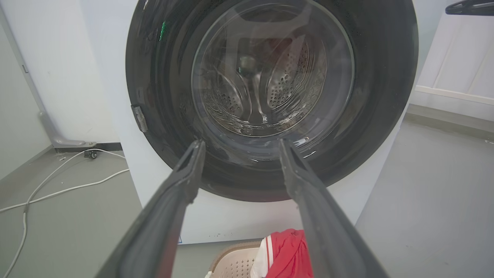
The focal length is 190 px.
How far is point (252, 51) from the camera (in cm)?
35.8
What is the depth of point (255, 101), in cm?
41.7
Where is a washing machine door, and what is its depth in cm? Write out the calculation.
Pixel: (161, 96)
Edge pixels: (130, 101), (406, 101)
Size in the image = 406 - 130 = 276 px
Actual size ≈ 49.0 cm
Depth = focal length × actual size / size in the image = 190 × 49.0 / 276 = 33.7 cm
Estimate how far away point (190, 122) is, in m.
0.365
